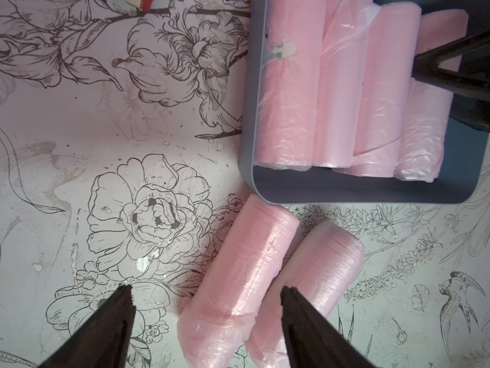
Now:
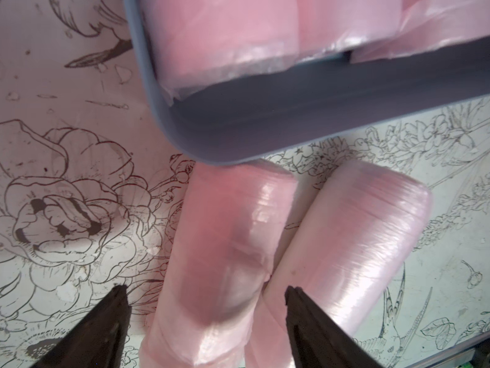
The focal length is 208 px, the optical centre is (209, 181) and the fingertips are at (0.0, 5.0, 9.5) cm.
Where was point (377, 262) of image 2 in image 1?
[335, 278]
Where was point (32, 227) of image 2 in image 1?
[143, 214]
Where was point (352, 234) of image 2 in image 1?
[323, 260]
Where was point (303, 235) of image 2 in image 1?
[293, 260]
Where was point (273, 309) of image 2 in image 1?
[270, 306]
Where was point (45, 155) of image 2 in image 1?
[167, 175]
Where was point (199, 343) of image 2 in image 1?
[237, 300]
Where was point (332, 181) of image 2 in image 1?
[314, 230]
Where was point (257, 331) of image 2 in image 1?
[257, 323]
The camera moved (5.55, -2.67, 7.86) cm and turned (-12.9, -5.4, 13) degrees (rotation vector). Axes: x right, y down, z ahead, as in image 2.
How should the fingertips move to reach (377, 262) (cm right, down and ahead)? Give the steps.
In image 1: (335, 278)
Lens distortion: small
Without the rotation = (335, 278) rotated by (12.9, 5.4, -13) degrees = (368, 198)
Disparity in y = 198 - 262 = -64 px
Pixels from centre = 198 - 181 = 17 px
Depth = (focal length · move down - pixels from centre · move ahead) / disparity = (208 · (-2.67) - 17 · 7.86) / (-64) = (-555.36 - 133.62) / (-64) = -688.98 / (-64) = 10.8 cm
Right of the camera ≈ 8.8 cm
Down from the camera ≈ 3.9 cm
From the fingertips = (right, down, depth) - fingertips = (8.8, 3.9, 10.8) - (0.0, 5.0, 9.5) = (8.8, -1.1, 1.3) cm
Would closing now pinch that exact spot? no
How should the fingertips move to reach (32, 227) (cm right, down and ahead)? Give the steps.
In image 1: (143, 214)
Lens distortion: small
Without the rotation = (143, 214) rotated by (12.9, 5.4, -13) degrees = (168, 178)
Disparity in x = 168 - 32 = 136 px
Pixels from centre = 168 - 209 = -41 px
Depth = (focal length · move right - pixels from centre · move ahead) / disparity = (208 · 5.55 - (-41) · 7.86) / 136 = (1154.4 - (-322.26)) / 136 = 1476.66 / 136 = 10.9 cm
Right of the camera ≈ -9.3 cm
Down from the camera ≈ 2.2 cm
From the fingertips = (right, down, depth) - fingertips = (-9.3, 2.2, 10.9) - (0.0, 5.0, 9.5) = (-9.3, -2.8, 1.4) cm
Would closing now pinch that exact spot? no
